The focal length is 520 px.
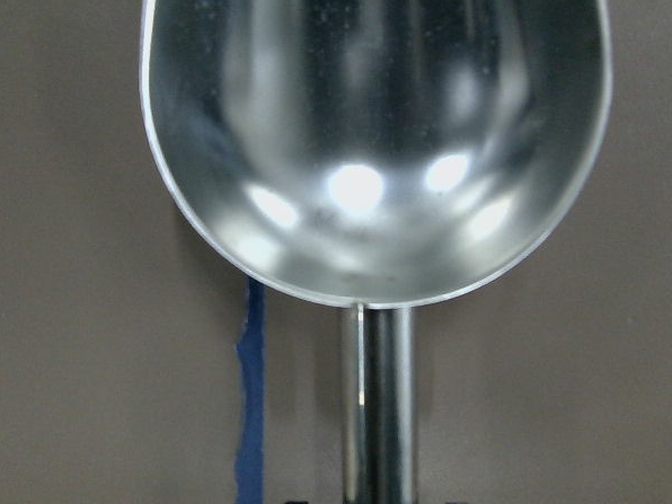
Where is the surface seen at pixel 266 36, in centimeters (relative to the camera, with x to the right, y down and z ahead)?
(-1.8, -5.6, 13.5)

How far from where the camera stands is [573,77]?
13.2 cm

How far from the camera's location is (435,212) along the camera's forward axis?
0.456 ft

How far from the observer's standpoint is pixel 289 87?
13.8cm

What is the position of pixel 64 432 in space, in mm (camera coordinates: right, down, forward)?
(-93, 62, 178)

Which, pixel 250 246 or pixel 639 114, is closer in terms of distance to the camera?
pixel 250 246

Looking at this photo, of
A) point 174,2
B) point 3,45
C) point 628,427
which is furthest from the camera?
point 628,427

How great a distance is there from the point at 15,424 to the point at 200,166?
0.122 metres

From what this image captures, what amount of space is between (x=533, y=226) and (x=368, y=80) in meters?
0.058

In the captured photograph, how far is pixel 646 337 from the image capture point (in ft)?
0.559

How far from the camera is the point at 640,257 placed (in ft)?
0.537

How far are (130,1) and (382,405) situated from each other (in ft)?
0.435

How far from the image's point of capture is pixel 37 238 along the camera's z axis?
161 mm

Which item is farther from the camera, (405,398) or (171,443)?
(171,443)

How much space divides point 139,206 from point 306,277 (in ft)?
0.212

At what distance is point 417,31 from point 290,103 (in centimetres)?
3.9

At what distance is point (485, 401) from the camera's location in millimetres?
176

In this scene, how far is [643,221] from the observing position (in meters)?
0.161

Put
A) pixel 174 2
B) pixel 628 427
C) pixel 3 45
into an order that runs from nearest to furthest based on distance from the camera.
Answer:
pixel 174 2 → pixel 3 45 → pixel 628 427

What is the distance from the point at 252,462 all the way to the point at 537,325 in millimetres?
107

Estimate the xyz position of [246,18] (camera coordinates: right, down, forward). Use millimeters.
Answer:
(-23, -59, 132)

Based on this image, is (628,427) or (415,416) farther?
(628,427)

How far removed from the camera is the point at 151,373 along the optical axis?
0.173 meters
